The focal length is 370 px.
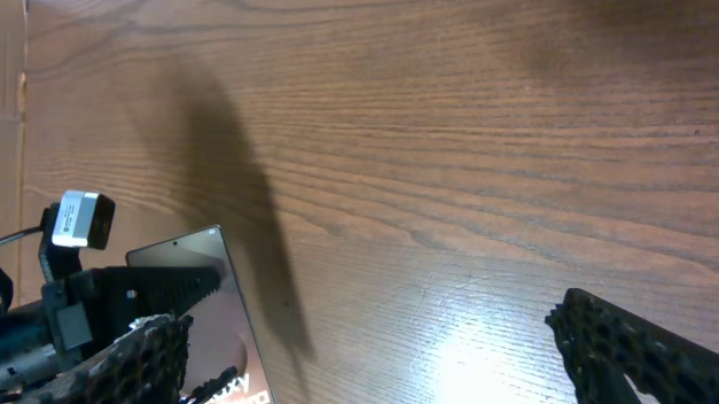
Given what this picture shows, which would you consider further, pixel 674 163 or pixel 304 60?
pixel 304 60

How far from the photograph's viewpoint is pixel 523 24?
254mm

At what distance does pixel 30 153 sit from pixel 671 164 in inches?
34.48

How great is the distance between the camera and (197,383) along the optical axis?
11.61 inches

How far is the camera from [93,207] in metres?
0.28

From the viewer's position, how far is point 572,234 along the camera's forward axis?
24.1 centimetres

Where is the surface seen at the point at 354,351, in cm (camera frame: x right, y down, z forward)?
(-0.4, 12.9, 32.2)

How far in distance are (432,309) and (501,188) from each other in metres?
0.10

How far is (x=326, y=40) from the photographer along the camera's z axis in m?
0.33

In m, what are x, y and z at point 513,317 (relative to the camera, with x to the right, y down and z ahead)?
(0.107, 0.080, 0.259)

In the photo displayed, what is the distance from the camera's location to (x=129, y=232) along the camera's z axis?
49.3 cm

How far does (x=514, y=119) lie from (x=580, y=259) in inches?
4.03

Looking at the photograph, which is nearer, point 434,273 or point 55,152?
point 434,273

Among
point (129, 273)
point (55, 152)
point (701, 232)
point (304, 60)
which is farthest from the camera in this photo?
point (55, 152)

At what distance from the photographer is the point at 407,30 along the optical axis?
0.30 meters

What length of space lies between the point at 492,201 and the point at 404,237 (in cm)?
7.4

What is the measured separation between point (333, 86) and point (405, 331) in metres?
0.22

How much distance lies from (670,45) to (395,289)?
0.24 m

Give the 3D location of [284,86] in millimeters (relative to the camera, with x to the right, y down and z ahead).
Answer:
(-72, -111, 358)

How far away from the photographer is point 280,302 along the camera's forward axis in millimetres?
363

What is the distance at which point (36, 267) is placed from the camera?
0.64 meters

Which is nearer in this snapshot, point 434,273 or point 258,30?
point 434,273

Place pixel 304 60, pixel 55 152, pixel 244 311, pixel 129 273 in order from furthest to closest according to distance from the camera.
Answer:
pixel 55 152, pixel 304 60, pixel 244 311, pixel 129 273
